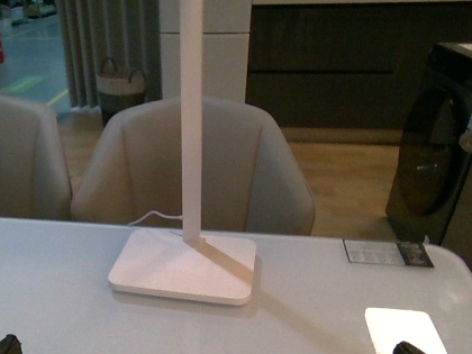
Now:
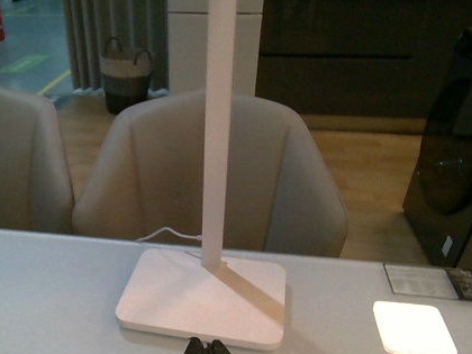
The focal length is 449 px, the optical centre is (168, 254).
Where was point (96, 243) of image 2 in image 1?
[91, 227]
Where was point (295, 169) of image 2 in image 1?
[267, 162]
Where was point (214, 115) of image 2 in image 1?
[187, 106]
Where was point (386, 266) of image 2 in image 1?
[345, 241]
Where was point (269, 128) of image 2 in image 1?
[244, 127]
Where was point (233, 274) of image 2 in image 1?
[210, 247]
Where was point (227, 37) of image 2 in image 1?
[195, 41]
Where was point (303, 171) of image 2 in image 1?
[275, 164]
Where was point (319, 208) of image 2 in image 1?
[289, 195]
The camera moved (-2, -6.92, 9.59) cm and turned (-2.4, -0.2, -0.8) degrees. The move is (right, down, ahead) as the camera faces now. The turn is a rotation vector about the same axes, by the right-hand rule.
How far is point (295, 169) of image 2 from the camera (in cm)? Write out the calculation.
Match in image 1: (267, 162)
Lens distortion: small
Corrected for the turn = (267, 162) rotated by (2.4, 0.2, 0.8) degrees = (271, 144)
Shift in y = 144 − 169 = -25 px
Pixels from centre = 144 − 254 = -110 px
Depth = (focal length × move down − pixels from centre × move ahead) / shift = (449 × (-6.92) − (-110) × 9.59) / (-25) = (-3107.08 − (-1054.9)) / (-25) = -2052.18 / (-25) = 82.1 cm
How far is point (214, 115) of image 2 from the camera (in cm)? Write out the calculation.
Match in image 1: (187, 106)
Lens distortion: small
Corrected for the turn = (187, 106) rotated by (2.4, 0.2, 0.8) degrees = (191, 85)
Shift in y = 85 − 115 = -30 px
Pixels from centre = 85 − 254 = -169 px
Depth = (focal length × move down − pixels from centre × move ahead) / shift = (449 × (-6.92) − (-169) × 9.59) / (-30) = (-3107.08 − (-1620.71)) / (-30) = -1486.37 / (-30) = 49.5 cm
